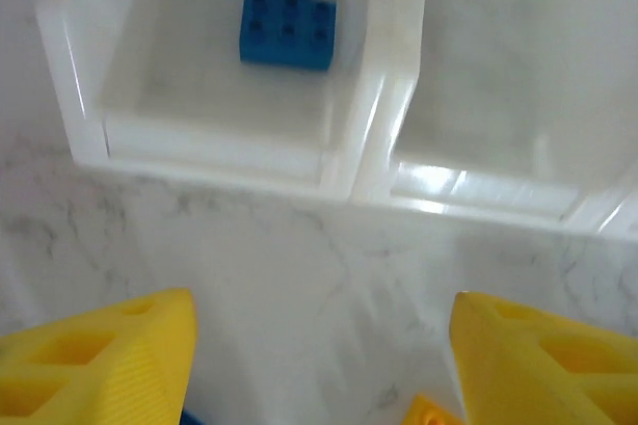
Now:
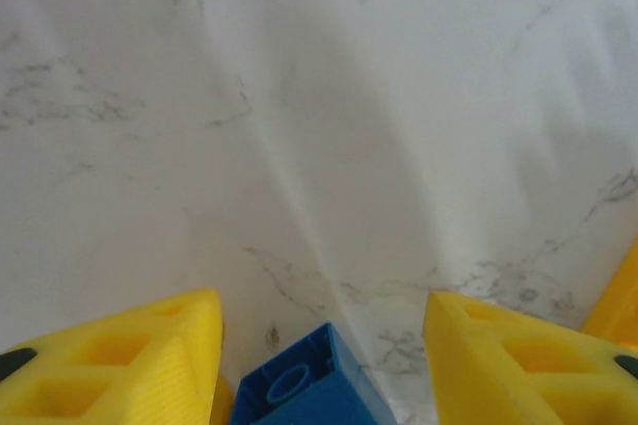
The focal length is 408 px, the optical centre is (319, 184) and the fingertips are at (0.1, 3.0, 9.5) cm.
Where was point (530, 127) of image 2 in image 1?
[328, 359]
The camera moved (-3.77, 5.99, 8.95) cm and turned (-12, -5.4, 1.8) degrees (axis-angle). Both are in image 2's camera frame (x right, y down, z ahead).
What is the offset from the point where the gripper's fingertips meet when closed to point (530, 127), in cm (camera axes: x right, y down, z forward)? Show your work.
In image 1: (328, 359)
Lens distortion: small
Corrected for the turn = (328, 359) rotated by (12, 5.4, -1.8) degrees = (369, 265)
Disparity in x = 369 - 530 = -161 px
Pixels from centre = 369 - 319 = 50 px
Depth = (focal length × move right - pixels from centre × move ahead) / disparity = (408 × (-3.77) - 50 × 8.95) / (-161) = (-1538.16 - 447.5) / (-161) = -1985.66 / (-161) = 12.3 cm
Right of the camera = (x - centre x) × depth / focal length = (530 - 319) × 12.3 / 408 = 6.4 cm
Down from the camera = (y - centre y) × depth / focal length = (127 - 184) × 12.3 / 408 = -1.7 cm
Offset = (right, down, depth) - fingertips = (6.4, -1.7, 12.3) - (0.1, 3.0, 9.5) = (6.3, -4.7, 2.8) cm
If I closed now, would that point be between the fingertips? no
